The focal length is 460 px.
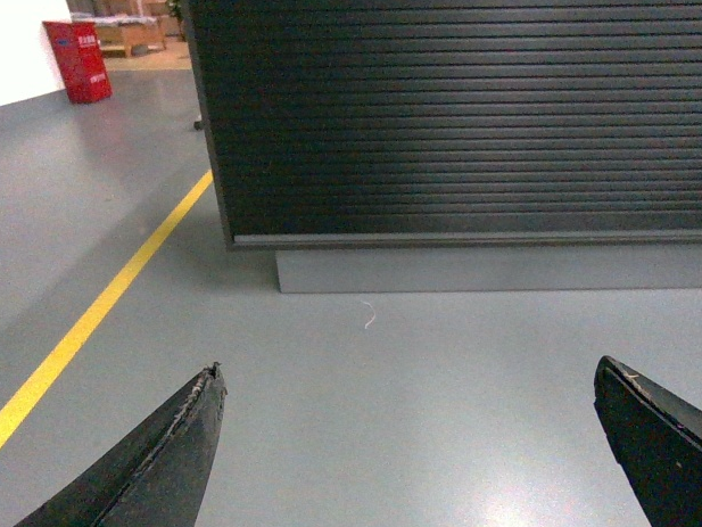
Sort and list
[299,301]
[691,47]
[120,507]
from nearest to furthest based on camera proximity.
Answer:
[120,507], [691,47], [299,301]

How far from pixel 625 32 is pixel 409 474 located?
2.792 ft

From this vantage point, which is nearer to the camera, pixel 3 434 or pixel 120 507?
pixel 120 507

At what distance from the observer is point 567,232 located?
3.266ft

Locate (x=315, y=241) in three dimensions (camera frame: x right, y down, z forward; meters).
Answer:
(-0.078, -0.048, 1.026)

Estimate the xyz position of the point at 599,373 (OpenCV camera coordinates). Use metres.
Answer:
(0.054, 0.024, 0.097)

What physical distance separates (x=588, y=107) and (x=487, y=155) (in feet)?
0.68

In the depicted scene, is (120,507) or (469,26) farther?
(469,26)

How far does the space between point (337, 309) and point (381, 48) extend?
570 millimetres

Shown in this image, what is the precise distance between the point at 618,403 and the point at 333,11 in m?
0.87

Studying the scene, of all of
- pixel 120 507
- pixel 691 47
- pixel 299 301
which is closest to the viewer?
pixel 120 507

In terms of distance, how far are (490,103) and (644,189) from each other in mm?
389

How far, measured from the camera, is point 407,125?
35.35 inches

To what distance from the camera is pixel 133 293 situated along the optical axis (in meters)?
1.19

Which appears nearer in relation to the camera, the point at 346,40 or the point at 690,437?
the point at 690,437

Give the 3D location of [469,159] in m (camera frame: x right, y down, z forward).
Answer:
(0.240, -0.211, 0.926)

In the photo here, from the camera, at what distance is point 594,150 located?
91.1 centimetres

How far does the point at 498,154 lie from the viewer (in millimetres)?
918

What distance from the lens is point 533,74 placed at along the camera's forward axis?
84.5 cm

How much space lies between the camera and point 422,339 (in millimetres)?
983

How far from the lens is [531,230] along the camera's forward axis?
996mm

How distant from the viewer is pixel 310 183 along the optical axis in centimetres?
96.5

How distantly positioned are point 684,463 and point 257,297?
111.9cm
